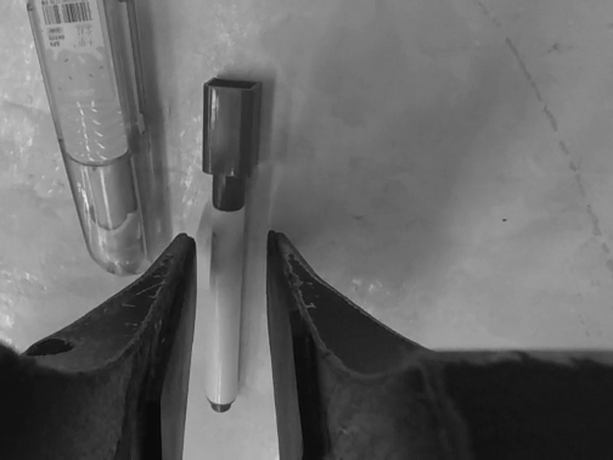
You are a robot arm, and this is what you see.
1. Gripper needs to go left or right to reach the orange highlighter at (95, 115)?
left
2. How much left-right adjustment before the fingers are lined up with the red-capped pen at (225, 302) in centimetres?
0.2 centimeters to the left
